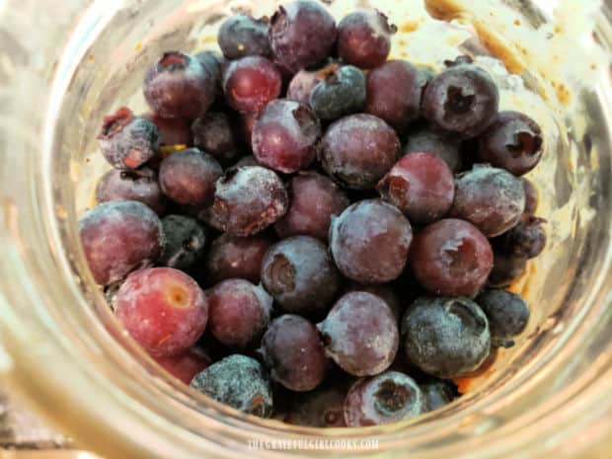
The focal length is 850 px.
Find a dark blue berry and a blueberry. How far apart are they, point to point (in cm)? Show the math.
Dark blue berry: at (237, 385), depth: about 13.1 cm
Blueberry: at (445, 336), depth: about 13.1 cm
Difference across the image: about 3.3 cm
Depth difference = 13.1 - 13.1 = 0.0 cm
Straight-line distance = sqrt(difference across the image^2 + depth difference^2) = sqrt(3.3^2 + 0.0^2) = 3.3 cm
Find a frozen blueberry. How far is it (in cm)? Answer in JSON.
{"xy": [162, 310], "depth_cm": 13.3}
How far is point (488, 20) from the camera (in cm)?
17.6
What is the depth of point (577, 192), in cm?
15.5
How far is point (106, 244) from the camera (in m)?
0.138
